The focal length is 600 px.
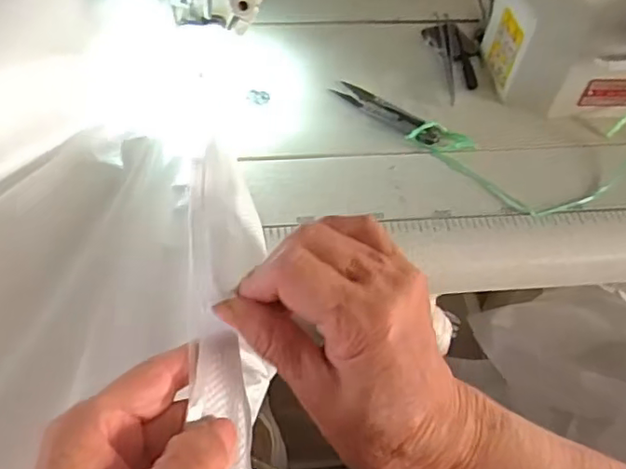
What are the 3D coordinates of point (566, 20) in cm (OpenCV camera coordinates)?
(18.0, -15.3, 43.0)

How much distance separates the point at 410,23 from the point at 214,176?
0.31m

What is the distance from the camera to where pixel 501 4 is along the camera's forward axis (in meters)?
0.49

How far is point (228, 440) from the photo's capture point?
22.6 cm

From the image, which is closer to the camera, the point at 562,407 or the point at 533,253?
the point at 533,253

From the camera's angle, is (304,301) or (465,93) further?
(465,93)

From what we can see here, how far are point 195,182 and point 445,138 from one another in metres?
0.22

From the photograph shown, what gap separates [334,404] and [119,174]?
0.22m

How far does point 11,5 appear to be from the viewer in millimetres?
361

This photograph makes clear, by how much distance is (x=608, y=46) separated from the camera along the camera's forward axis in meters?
0.45

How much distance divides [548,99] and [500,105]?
1.41 inches

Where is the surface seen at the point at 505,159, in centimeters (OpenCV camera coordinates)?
(14.6, -5.7, 45.9)

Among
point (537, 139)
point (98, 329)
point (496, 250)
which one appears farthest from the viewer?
point (537, 139)

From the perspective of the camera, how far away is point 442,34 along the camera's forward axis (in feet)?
1.79

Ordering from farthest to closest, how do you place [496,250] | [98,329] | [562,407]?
[562,407], [496,250], [98,329]

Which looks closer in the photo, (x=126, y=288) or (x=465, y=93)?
(x=126, y=288)

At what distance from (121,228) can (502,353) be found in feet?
2.31

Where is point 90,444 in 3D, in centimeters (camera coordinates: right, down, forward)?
(-7.8, 7.3, 20.6)

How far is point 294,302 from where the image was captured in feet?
0.75

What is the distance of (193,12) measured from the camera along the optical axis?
0.42 meters

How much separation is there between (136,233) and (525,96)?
32.8 centimetres

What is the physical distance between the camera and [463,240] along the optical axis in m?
0.42

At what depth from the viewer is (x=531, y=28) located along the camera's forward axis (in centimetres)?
45.4
